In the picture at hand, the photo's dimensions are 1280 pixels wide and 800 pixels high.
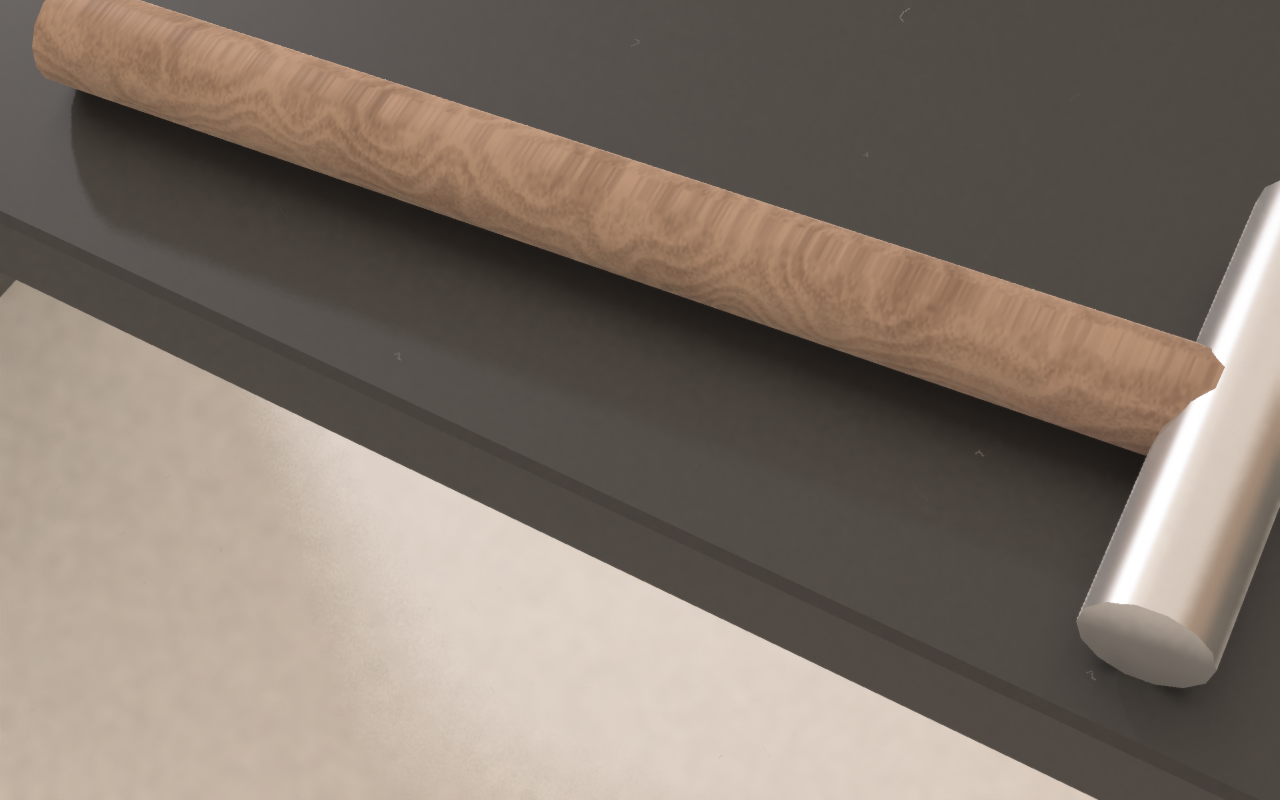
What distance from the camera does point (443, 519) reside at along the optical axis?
146.4cm

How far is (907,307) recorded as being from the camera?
1.462 ft

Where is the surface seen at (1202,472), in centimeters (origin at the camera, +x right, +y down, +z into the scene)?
(10.6, 1.4, 41.5)

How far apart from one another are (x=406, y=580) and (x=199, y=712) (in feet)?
0.512

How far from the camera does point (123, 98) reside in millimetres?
513

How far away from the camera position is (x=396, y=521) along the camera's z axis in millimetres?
1466

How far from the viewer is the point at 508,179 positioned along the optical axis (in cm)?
47.4

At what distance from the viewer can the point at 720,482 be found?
45.4 centimetres

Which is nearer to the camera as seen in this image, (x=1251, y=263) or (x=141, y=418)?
(x=1251, y=263)

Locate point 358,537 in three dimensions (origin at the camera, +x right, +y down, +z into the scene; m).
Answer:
(-0.187, 0.091, 1.461)

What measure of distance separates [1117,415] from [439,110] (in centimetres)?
16.2

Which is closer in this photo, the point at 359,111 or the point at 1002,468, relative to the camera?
the point at 1002,468

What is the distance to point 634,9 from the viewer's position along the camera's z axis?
53.3 cm

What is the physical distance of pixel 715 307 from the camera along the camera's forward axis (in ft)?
1.539

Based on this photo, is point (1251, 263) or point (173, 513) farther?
point (173, 513)

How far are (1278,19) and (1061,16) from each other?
0.050 metres

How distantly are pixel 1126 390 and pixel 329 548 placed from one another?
107.5 cm
